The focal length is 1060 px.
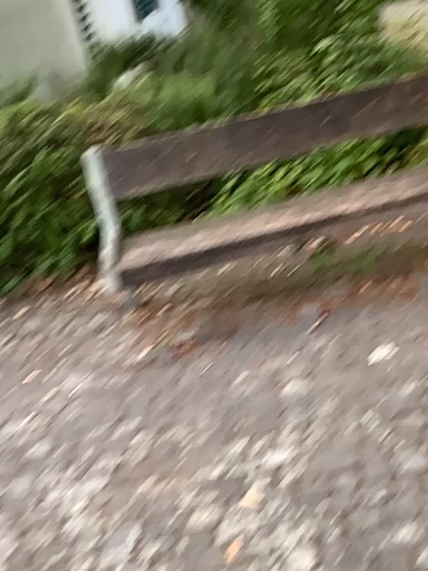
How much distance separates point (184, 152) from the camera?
4.40 m

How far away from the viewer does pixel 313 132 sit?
439cm

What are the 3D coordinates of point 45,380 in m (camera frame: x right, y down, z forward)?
(-0.64, 0.36, 4.10)

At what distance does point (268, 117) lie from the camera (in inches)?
174

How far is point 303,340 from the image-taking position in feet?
12.8

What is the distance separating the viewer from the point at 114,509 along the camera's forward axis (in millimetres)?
3030

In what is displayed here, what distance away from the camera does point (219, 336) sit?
4.13 meters

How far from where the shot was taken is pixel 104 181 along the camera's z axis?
435 cm

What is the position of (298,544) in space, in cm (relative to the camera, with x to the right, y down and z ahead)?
(21, 63, 265)

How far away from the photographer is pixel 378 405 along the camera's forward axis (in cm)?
326

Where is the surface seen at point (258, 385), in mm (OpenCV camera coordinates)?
(152, 335, 3607)

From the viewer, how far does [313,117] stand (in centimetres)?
444
